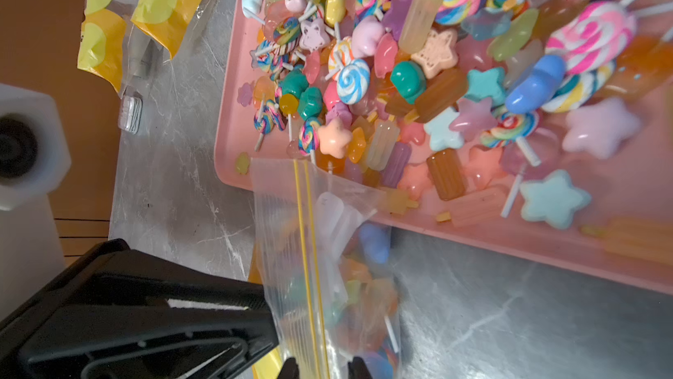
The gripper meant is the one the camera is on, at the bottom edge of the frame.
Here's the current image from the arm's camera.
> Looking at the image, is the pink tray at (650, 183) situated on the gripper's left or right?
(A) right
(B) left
A
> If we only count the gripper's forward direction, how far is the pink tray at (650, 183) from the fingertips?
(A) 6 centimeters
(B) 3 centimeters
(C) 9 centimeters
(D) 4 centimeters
D
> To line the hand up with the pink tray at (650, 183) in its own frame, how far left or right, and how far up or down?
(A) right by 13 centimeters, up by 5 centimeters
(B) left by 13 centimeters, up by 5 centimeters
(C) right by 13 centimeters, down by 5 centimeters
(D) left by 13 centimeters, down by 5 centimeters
A
